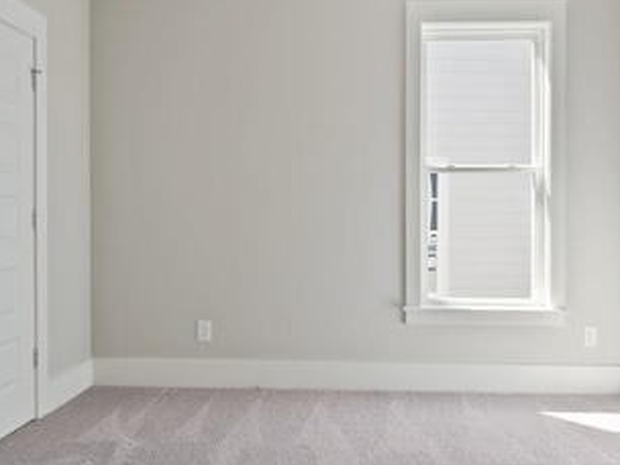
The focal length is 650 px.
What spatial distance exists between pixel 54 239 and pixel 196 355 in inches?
44.8

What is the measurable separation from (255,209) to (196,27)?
3.98 feet

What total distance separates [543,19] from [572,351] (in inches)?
81.6

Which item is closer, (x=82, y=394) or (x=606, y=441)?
(x=606, y=441)

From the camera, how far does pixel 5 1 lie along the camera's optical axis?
3174 mm

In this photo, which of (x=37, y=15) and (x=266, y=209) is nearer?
(x=37, y=15)

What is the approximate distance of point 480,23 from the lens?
397 cm

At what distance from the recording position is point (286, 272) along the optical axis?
4148 millimetres

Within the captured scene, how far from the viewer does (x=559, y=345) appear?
158 inches

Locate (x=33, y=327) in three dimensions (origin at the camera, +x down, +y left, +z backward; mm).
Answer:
(499, 1455, -3536)

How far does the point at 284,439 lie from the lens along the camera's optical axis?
3238mm

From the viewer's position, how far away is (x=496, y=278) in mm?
4093

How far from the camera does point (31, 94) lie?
347 cm

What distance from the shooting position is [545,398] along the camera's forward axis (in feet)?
12.8

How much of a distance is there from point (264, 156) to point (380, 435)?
6.04 ft

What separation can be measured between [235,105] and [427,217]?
1.40 metres

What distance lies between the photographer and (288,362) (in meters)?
4.15

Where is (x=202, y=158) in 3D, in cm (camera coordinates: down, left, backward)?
(-48, 67, -417)

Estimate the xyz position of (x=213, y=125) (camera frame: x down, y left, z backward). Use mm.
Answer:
(-683, 608, -4151)

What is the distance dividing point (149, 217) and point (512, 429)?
2509 millimetres
